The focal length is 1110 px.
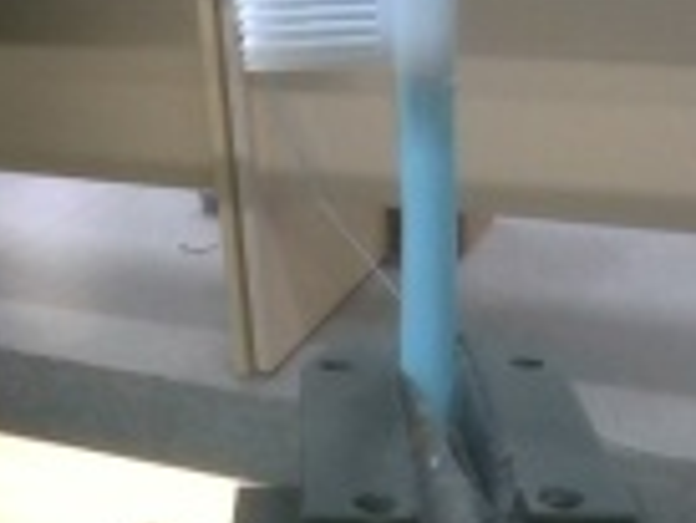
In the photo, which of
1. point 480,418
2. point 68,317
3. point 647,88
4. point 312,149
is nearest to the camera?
point 480,418

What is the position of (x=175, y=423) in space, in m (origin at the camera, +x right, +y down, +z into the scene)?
(-0.284, 0.269, 1.798)

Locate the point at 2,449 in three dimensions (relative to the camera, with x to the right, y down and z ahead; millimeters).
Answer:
(-158, 86, 496)

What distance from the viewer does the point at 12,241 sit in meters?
2.583

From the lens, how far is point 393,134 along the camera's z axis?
1.653 meters

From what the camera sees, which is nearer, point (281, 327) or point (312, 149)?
point (312, 149)

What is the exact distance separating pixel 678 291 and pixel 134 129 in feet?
3.543

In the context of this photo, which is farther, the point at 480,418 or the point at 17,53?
the point at 17,53

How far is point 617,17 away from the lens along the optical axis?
146.1cm

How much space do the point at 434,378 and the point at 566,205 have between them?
4.994 ft

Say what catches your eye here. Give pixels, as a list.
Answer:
- toothbrush (414, 68)

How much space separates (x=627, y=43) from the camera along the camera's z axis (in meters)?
1.469

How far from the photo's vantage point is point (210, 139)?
1.744 metres

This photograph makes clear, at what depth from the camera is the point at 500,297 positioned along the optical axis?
2.184 m

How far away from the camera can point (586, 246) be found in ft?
7.823

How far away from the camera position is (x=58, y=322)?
217.1cm

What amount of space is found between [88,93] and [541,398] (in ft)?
5.855

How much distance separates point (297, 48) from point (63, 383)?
76.18 inches
